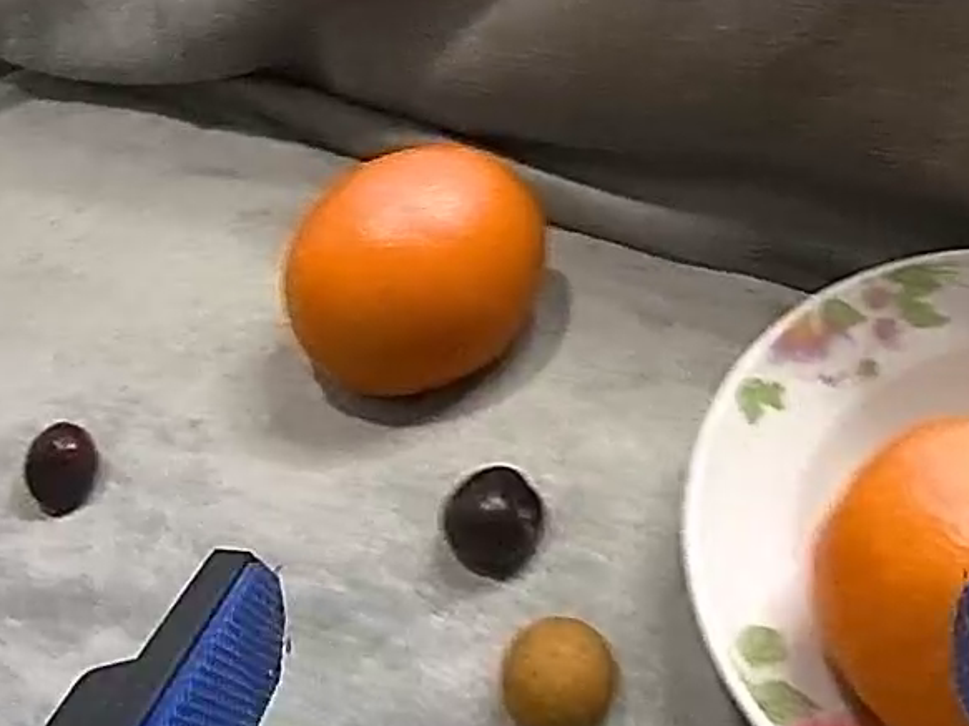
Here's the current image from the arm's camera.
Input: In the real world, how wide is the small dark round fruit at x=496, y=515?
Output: 2.5 cm.
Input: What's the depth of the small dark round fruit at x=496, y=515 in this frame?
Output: 23.0 cm.
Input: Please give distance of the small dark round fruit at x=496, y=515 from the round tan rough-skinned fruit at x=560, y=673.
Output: 4.5 cm.
